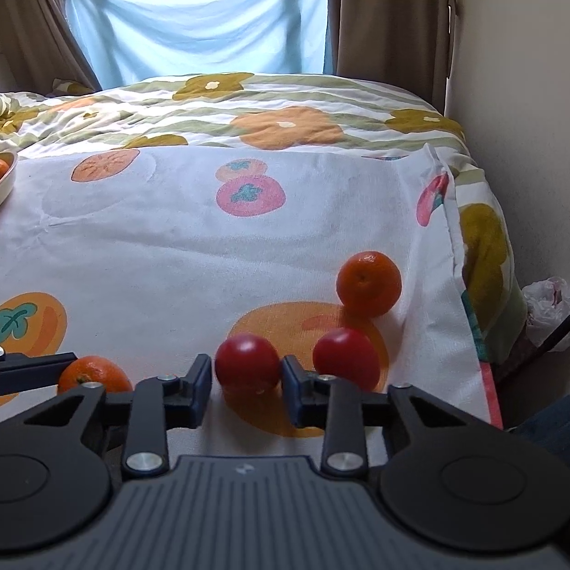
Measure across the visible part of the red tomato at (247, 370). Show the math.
Real size: about 2.8 cm
Endpoints: (247, 333), (247, 395)
Size in pixels = 395 - 333 = 62 px
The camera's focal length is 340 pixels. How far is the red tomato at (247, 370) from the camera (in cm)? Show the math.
Distance from the camera = focal length * real size / size in pixels = 340 * 2.8 / 62 = 15.4 cm
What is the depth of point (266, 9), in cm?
116.0
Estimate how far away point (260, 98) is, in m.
0.952
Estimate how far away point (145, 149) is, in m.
0.373
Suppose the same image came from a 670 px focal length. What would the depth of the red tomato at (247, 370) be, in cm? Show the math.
Distance from the camera = focal length * real size / size in pixels = 670 * 2.8 / 62 = 30.3 cm
